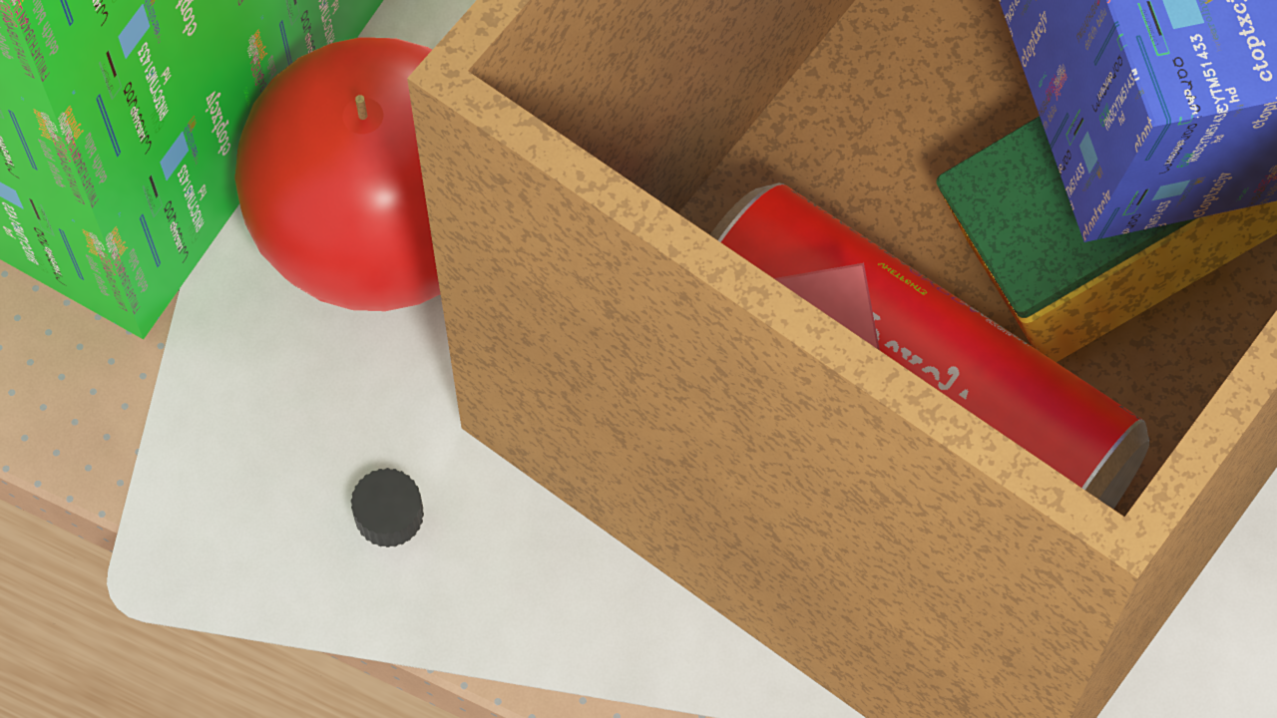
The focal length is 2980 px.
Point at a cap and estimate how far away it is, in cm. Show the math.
Location: (387, 508)
Edges: (378, 469), (397, 544)
Apparent size = √((397 - 378)² + (544 - 469)²) = 77 px
Physical size ≈ 2.3 cm
Distance = focal length · physical size / apparent size = 2980 · 2.3 / 77 = 89.0 cm
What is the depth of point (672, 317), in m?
0.69
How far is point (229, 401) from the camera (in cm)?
88.9
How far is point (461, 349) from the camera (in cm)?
82.3
